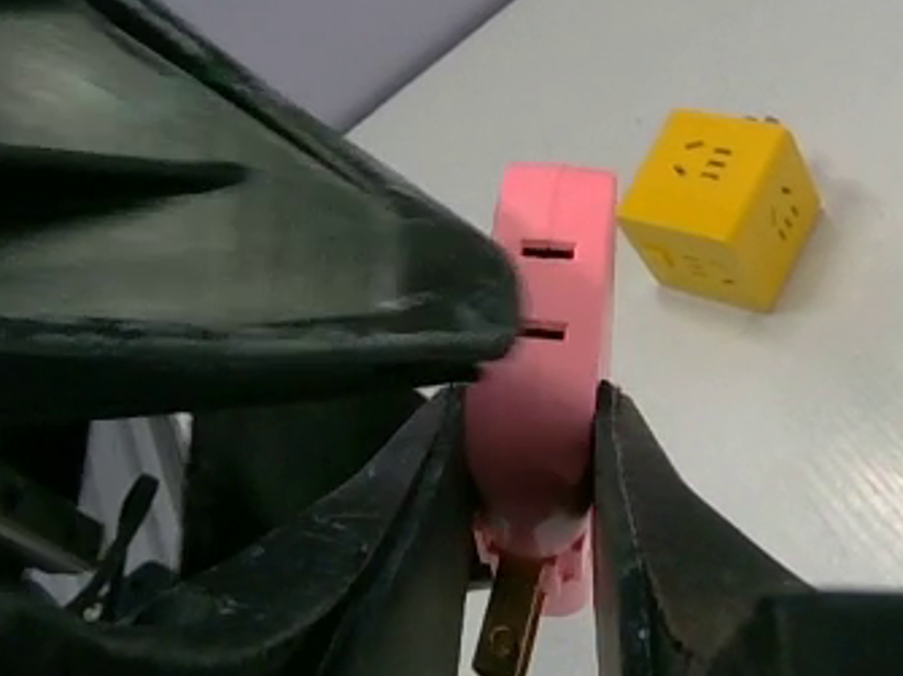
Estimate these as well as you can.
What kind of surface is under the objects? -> It is a smooth, white or pale grey surface, like a tabletop.
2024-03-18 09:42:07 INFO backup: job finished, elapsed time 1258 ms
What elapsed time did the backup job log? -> The backup job logged an elapsed time of 1258 ms.
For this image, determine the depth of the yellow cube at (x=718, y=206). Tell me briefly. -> Roughly 42.6 centimetres from the viewpoint.
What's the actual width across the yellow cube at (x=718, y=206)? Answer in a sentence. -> I'd say 7.9 centimetres.
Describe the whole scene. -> Dark gripper fingers fill much of the left and bottom of the view, with a pink object that has two slots and a metal prong held between them. A yellow cube with socket slots on its faces rests on a pale surface to the right. Some dark and light clutter can be seen at the lower left.
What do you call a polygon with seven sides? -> A heptagon
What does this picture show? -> A dark gripper is holding a pink plug-like object with a metal prong, with a yellow cube-shaped socket block nearby.
